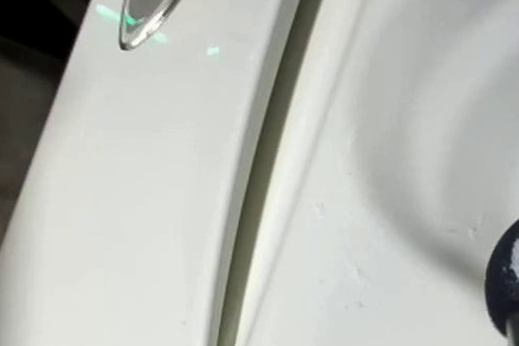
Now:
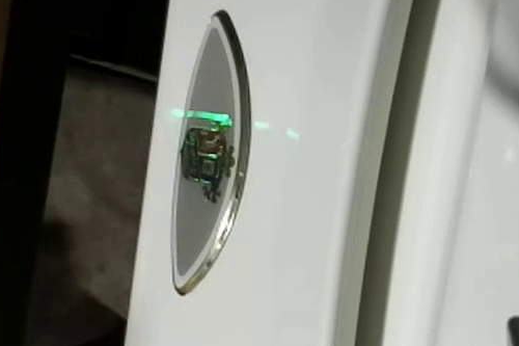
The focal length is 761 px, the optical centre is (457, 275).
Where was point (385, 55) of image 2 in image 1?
out of view
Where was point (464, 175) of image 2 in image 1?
out of view
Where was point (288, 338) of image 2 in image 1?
[224, 61]
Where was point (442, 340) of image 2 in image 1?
[348, 60]
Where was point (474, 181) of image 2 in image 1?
out of view
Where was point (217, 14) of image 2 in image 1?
out of view
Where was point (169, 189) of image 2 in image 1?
out of view
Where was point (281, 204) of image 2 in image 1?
out of view
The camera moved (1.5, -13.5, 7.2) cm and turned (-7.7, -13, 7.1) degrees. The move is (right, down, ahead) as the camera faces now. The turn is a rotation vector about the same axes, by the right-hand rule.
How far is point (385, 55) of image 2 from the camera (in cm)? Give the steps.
In image 1: out of view, so can't triangulate
Depth by eye ≈ 20.6 cm
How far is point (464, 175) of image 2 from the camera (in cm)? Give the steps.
In image 1: out of view, so can't triangulate
Depth by eye ≈ 20.1 cm
